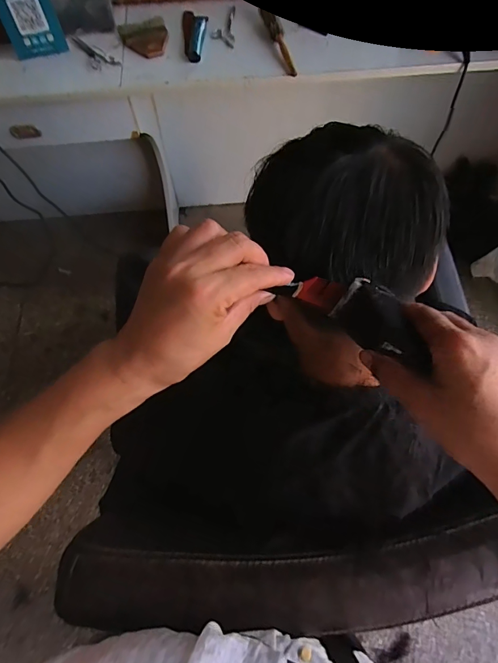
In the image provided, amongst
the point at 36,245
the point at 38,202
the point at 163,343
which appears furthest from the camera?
the point at 36,245

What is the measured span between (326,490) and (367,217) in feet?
0.853

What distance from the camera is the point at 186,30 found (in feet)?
3.182

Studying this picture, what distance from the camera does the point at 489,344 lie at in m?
0.240

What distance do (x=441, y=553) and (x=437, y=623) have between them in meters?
0.978

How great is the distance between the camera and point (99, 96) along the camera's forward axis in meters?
0.927

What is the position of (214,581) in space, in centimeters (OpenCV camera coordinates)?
(-3.0, 22.0, 35.1)

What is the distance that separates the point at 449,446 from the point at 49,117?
110.6cm

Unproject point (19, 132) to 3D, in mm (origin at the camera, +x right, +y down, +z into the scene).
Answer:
(-565, -491, 981)

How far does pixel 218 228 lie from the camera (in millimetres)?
258

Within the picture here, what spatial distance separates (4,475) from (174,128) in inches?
54.18

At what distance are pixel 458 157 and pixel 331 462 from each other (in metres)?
1.657

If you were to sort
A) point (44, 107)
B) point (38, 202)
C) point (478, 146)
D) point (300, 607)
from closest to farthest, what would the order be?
point (300, 607) < point (44, 107) < point (38, 202) < point (478, 146)

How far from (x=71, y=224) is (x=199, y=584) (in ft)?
4.569

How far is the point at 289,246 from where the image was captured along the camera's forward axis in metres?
0.311

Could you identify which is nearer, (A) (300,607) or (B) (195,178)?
(A) (300,607)

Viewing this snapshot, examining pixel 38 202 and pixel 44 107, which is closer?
pixel 44 107

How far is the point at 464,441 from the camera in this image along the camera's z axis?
0.758 feet

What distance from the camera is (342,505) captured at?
1.279 feet

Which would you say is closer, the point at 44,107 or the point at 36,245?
the point at 44,107

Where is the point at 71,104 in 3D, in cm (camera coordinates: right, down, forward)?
(-41.7, -53.5, 93.8)

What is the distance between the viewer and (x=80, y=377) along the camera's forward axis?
264mm

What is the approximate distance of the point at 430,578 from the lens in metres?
0.354
